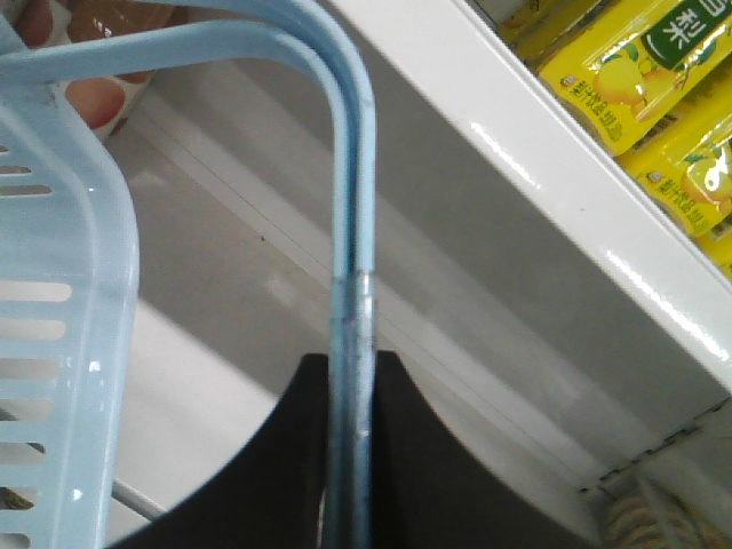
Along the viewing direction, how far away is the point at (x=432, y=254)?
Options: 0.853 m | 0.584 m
0.584 m
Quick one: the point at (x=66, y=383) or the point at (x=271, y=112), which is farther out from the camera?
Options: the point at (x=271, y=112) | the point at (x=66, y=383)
the point at (x=271, y=112)
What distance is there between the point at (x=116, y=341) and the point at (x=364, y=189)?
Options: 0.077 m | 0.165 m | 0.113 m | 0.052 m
0.165 m
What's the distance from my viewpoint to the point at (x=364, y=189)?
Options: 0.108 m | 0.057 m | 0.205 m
0.108 m
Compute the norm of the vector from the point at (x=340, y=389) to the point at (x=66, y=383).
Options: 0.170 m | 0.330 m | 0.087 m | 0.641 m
0.170 m
